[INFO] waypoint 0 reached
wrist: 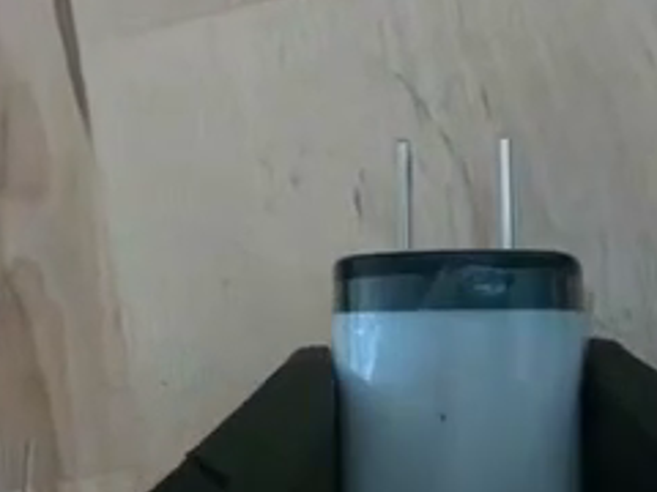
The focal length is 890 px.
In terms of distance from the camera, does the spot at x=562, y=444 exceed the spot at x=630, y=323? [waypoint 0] No.
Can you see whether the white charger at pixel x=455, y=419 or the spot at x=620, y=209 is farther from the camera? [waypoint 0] The spot at x=620, y=209.
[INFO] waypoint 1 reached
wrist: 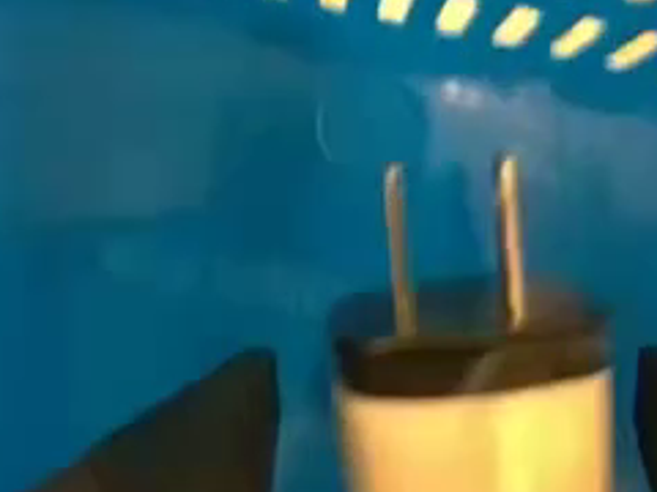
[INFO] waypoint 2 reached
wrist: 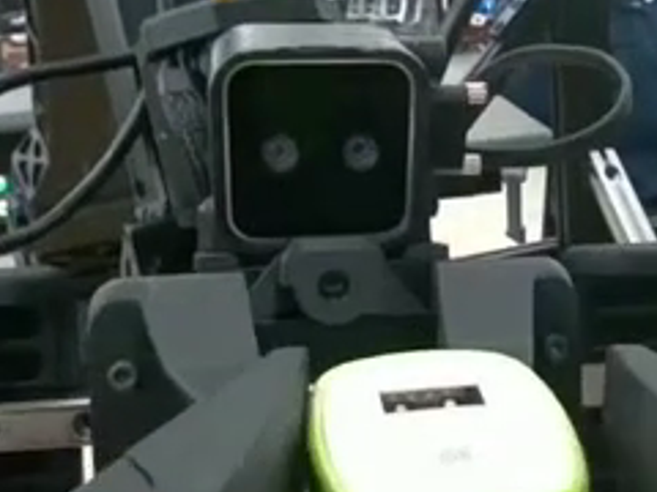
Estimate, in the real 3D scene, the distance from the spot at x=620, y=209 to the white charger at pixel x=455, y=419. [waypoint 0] ~4.7 cm.
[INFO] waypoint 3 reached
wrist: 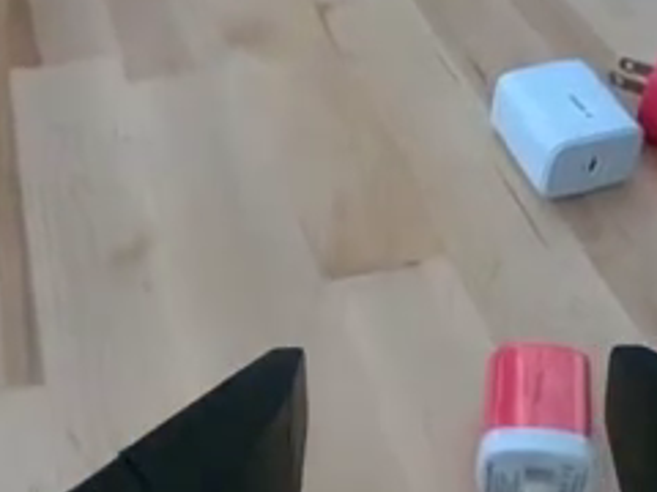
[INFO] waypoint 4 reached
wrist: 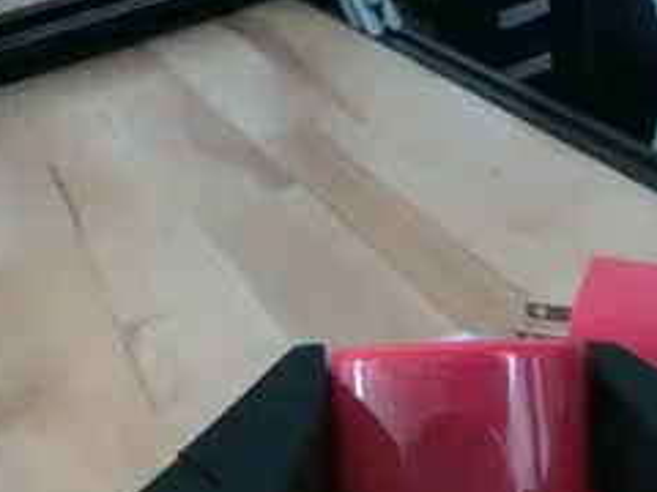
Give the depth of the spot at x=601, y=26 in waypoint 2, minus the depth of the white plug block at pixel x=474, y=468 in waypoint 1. 53.0 cm.
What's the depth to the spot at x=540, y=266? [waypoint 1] ~11.2 cm.
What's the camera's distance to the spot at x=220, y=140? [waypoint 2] ~18.8 cm.
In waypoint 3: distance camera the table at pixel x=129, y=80 ~35.9 cm.
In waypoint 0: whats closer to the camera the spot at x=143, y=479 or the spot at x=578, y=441 The spot at x=578, y=441.
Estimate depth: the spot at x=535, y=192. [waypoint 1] ~11.0 cm.
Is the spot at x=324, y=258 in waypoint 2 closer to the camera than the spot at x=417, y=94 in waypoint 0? No.
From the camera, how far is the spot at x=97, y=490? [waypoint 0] ~12.1 cm.
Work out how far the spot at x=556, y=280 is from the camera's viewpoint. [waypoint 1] ~11.1 cm.
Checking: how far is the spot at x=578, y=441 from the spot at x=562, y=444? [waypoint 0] ~0.5 cm.
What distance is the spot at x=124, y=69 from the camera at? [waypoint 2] ~31.4 cm.
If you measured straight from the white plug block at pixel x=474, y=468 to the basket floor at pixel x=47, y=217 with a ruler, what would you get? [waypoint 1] ~6.0 cm.
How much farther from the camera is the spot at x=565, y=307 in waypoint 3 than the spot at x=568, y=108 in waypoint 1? 17.2 cm.
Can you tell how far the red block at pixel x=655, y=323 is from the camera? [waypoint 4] ~20.6 cm.
